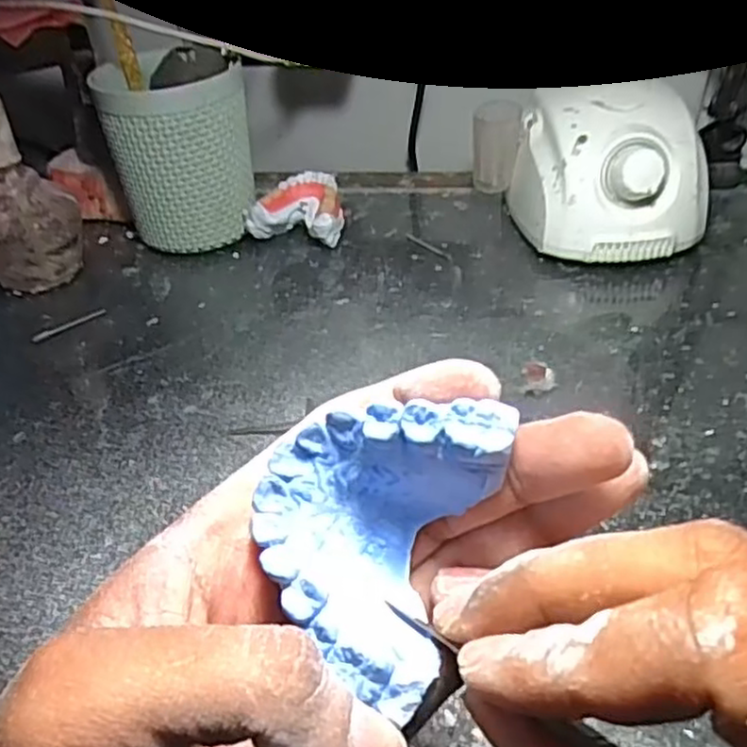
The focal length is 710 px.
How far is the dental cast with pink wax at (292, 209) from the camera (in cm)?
49.6
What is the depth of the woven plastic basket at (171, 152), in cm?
48.2
